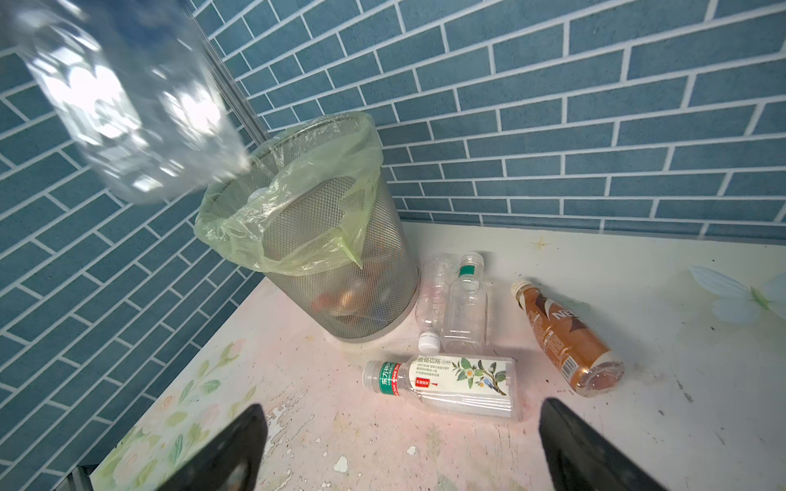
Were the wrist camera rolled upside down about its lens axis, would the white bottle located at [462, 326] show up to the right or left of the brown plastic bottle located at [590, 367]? Right
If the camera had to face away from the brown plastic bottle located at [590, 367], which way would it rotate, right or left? Left
